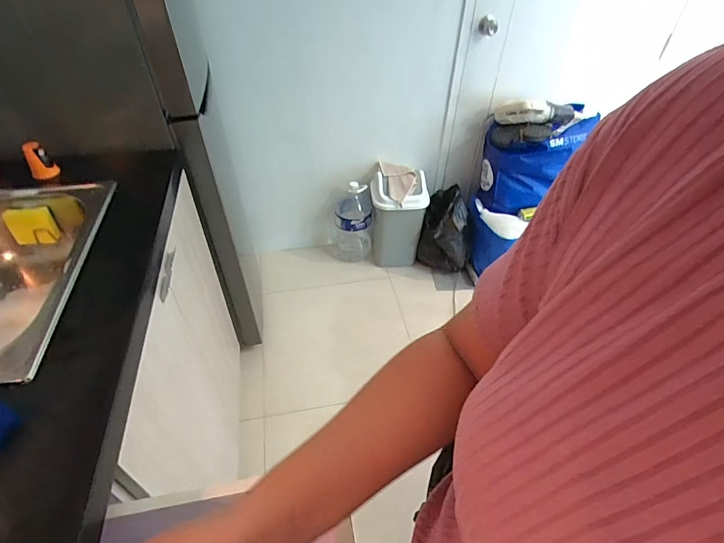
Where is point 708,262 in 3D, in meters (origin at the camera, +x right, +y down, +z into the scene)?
(0.133, -0.004, 0.157)

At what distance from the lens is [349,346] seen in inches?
65.79

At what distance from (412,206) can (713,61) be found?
4.644ft

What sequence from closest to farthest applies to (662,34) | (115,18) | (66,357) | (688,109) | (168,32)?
(688,109), (66,357), (115,18), (168,32), (662,34)

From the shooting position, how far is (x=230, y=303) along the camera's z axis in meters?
1.33

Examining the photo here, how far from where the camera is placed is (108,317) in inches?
24.86

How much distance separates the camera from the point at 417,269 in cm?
185.3

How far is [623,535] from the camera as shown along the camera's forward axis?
17.0 cm

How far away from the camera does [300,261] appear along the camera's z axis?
1.82 meters

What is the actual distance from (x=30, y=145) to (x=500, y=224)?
1494mm

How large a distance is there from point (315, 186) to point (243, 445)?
1.03 metres

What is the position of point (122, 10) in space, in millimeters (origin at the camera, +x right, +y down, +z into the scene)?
(-448, -488, 762)

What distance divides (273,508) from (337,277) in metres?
1.52

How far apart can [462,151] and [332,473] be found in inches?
64.94

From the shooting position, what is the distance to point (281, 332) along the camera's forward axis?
63.57 inches

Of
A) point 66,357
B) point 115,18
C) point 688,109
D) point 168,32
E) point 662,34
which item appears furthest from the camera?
point 662,34

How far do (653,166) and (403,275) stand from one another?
1659 millimetres

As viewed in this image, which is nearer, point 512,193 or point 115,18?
point 115,18

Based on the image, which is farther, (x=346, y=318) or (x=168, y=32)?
(x=346, y=318)

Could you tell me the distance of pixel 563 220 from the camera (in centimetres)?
23.1

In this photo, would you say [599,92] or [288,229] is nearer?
[599,92]

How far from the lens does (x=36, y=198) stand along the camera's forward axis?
80.7cm

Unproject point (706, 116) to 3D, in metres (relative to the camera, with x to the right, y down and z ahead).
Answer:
(0.169, -0.076, 0.201)
